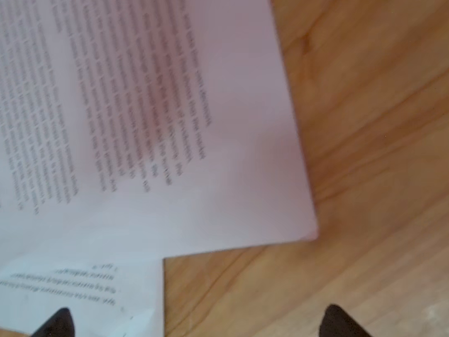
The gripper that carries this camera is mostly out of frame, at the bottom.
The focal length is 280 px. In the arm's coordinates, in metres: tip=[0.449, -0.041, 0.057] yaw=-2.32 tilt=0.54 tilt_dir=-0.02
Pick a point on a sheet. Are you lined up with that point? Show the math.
Sheet: at (74, 90)
Going straight down, the gripper lands at: (227, 269)
Gap right in the image ≈ -0.085 m
Gap up in the image ≈ 0.081 m
Image right, in the arm's axes = (cos(yaw), sin(yaw)) = (cos(-2.32), sin(-2.32)) = (-0.681, -0.732)
Image up, in the arm's axes = (-sin(yaw), cos(yaw)) = (0.732, -0.681)
Move = gap right · image right + gap up · image up = -0.085 · (-0.681, -0.732) + 0.081 · (0.732, -0.681) = (0.117, 0.007) m
New position = tip + move = (0.449, -0.041) + (0.117, 0.007) = (0.566, -0.034) m
Length of the move = √(0.117² + 0.007²) = 0.117 m
Lined up (within 0.02 m)? 0.117 ≥ 0.02, so no
